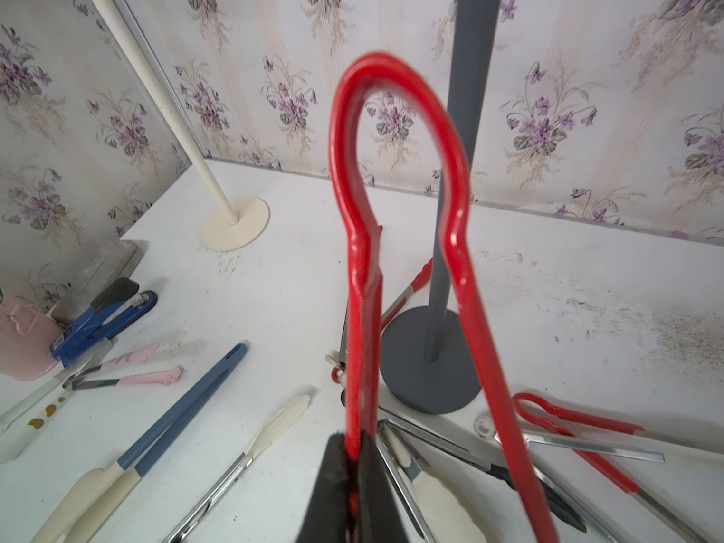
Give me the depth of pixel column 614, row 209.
554 millimeters.
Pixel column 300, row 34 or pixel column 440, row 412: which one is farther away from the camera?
Pixel column 300, row 34.
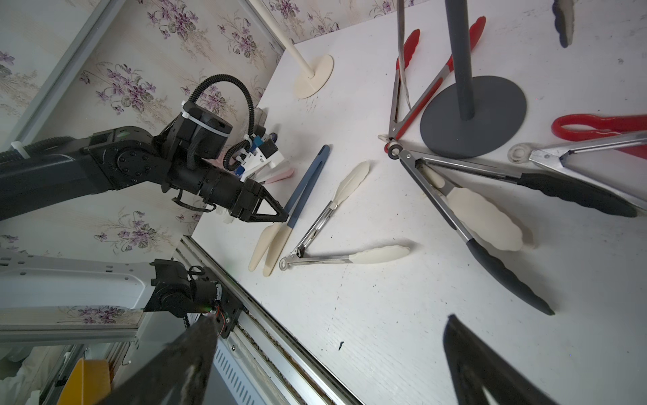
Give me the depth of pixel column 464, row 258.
291 millimeters.
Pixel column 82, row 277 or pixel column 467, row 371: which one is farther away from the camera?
Pixel column 82, row 277.
